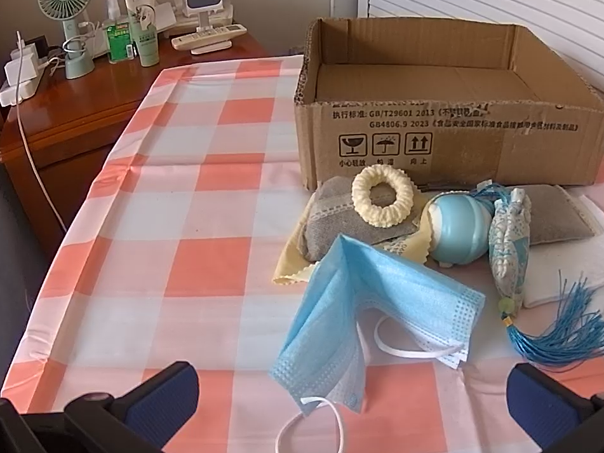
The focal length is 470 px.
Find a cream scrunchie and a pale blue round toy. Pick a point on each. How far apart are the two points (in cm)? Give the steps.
Cream scrunchie: pixel (378, 216), depth ≈ 30.7 cm
Pale blue round toy: pixel (459, 219), depth ≈ 29.3 cm
Gap in the image plane ≈ 5.1 cm
Depth gap = 30.7 - 29.3 = 1.4 cm
Straight-line distance = sqrt(gap in the image plane^2 + depth gap^2) = sqrt(5.1^2 + 1.4^2) = 5.3 cm
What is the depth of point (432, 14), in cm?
86.0
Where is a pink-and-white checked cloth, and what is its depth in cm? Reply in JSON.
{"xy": [162, 267], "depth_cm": 31.7}
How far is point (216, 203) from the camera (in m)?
0.368
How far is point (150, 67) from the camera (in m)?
0.722
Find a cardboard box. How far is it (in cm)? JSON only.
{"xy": [434, 121], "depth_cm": 33.3}
